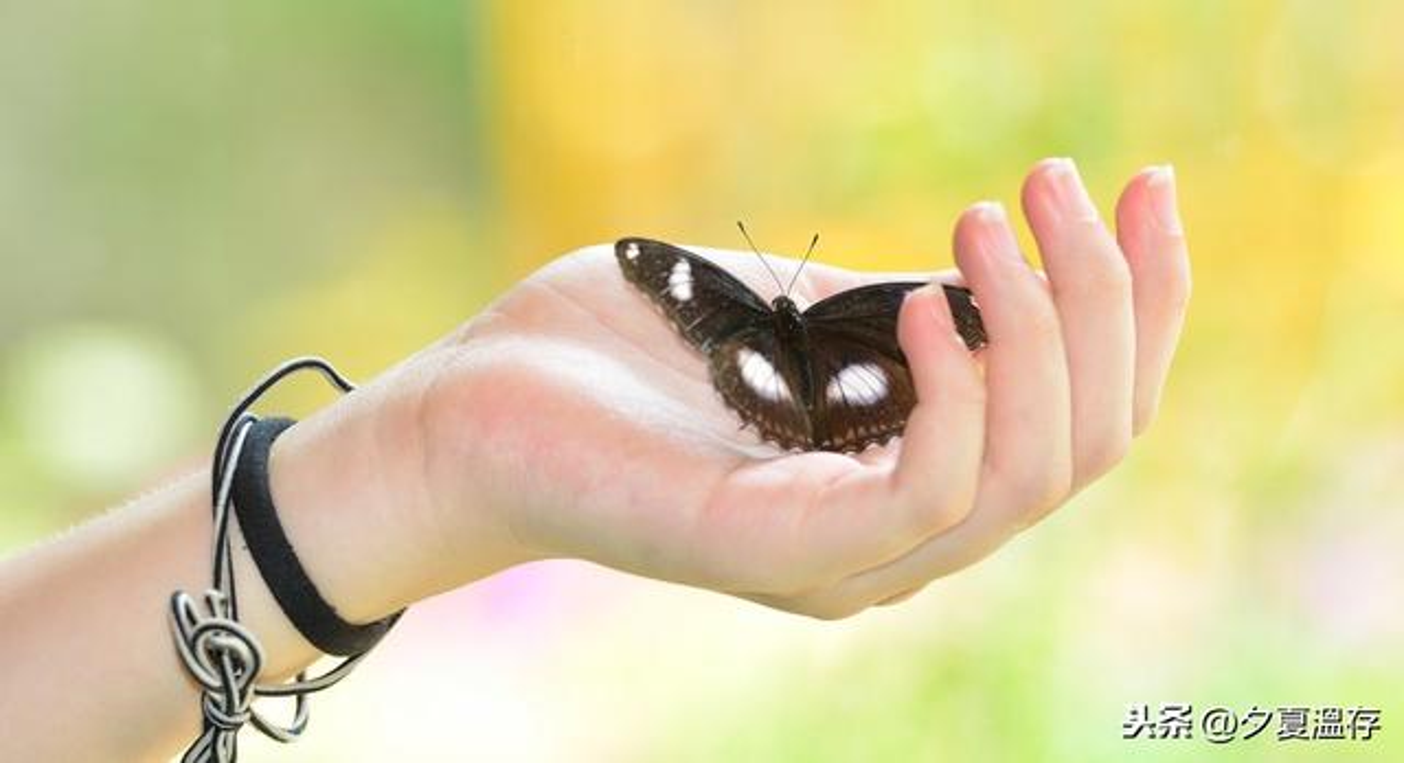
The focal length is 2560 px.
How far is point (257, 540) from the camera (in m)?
0.548
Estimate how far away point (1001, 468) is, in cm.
48.2
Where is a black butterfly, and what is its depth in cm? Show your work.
Pixel: (795, 347)
Edge pixels: (615, 255), (913, 395)
Size in the image = √((913 − 615)² + (395 − 255)²) = 329 px
Actual size ≈ 7.2 cm
Distance from the camera = focal length × actual size ÷ size in the image = 2560 × 7.2 ÷ 329 = 56.0 cm
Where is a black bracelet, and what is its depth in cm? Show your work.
Pixel: (286, 557)
Edge pixels: (244, 439), (341, 654)
Size in the image = √((341 − 244)² + (654 − 439)²) = 236 px
Actual size ≈ 5.1 cm
Distance from the camera = focal length × actual size ÷ size in the image = 2560 × 5.1 ÷ 236 = 55.3 cm
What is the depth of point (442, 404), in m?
0.544
